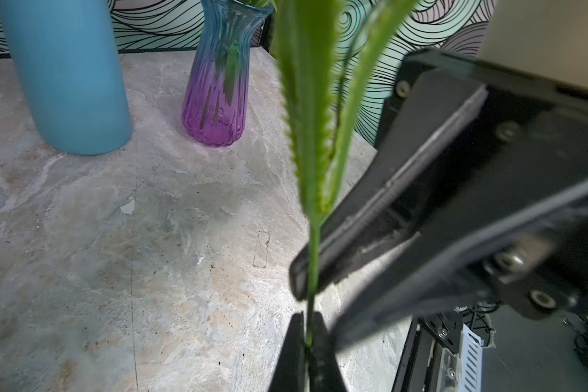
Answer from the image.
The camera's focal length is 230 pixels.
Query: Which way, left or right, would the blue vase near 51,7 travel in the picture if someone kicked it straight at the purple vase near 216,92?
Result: right
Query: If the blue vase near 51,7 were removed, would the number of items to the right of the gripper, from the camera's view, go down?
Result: no
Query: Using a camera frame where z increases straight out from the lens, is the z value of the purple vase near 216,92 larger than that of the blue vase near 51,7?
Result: yes
